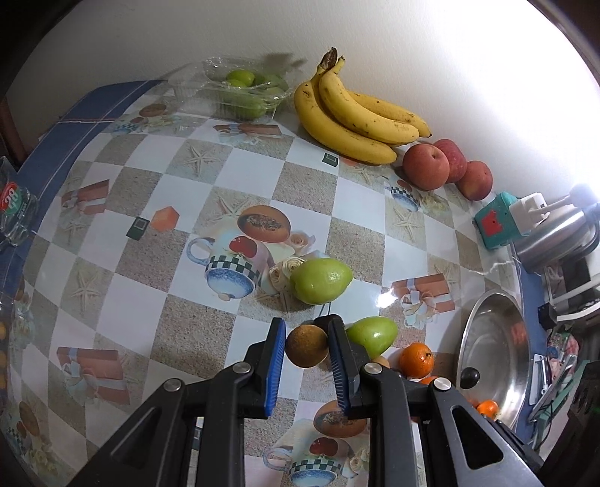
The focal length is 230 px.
[request] Less than 10 centimeters between the lens and point column 464, row 281? Yes or no?
[reply] No
[request] Is the small brown round fruit at pixel column 306, row 345 nearer the camera than point column 443, row 170 is? Yes or no?
[reply] Yes
[request] Give the depth of point column 264, row 421 relative to the camera. Give it in cm. Digits only.
[reply] 16.0
